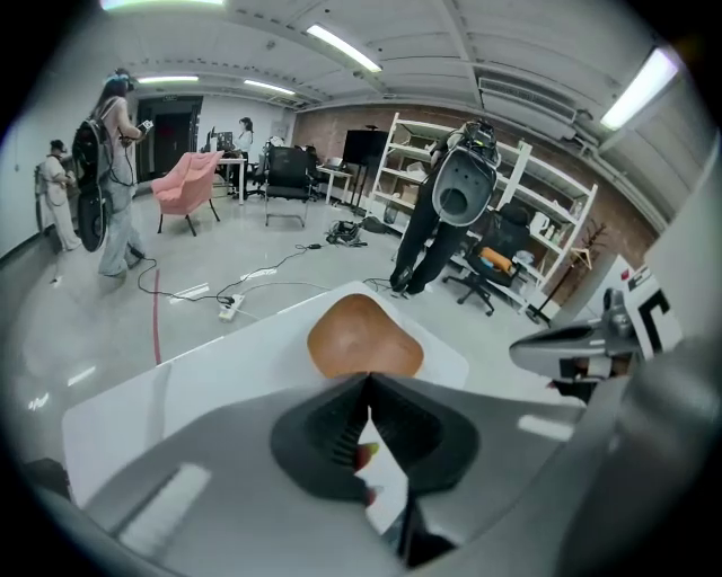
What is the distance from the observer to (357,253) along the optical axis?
187.7 cm

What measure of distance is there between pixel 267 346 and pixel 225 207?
115.21 inches

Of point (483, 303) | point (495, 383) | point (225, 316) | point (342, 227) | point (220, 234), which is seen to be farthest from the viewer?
point (342, 227)

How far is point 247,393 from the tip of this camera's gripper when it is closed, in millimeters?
312

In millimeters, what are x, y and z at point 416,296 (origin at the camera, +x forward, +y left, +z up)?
(1501, -453, -76)

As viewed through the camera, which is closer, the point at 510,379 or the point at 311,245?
the point at 510,379

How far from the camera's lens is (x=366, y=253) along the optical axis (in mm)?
1944

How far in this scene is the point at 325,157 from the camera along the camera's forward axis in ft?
12.552

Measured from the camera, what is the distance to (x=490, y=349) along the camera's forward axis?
118.8cm

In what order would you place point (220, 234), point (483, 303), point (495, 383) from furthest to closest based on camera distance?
point (483, 303) → point (220, 234) → point (495, 383)

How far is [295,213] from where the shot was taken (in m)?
2.462

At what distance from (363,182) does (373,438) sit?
3884mm

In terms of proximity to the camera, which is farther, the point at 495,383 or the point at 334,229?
the point at 334,229

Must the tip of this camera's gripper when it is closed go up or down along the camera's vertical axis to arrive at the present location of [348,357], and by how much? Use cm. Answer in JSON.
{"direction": "down", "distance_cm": 10.8}

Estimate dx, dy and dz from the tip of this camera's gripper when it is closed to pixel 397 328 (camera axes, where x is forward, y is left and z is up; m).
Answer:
(0.307, -0.070, -0.047)

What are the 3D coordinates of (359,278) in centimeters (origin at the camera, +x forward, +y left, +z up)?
(147.1, 6.4, 8.4)

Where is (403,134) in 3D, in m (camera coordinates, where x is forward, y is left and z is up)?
(2.500, -0.684, 2.892)

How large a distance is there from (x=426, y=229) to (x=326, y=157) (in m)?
4.410

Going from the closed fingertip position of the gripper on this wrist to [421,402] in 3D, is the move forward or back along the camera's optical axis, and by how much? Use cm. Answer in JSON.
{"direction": "back", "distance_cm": 4.0}

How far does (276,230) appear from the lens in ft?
5.968

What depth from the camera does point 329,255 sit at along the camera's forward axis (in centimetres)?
166.9

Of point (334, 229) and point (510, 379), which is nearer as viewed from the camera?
point (510, 379)

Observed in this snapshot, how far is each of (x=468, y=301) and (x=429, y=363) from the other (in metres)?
1.605

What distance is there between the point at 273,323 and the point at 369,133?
380.5 cm

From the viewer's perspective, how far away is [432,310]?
1.400 metres

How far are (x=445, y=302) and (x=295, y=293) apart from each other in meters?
1.330

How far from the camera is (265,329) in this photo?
375mm
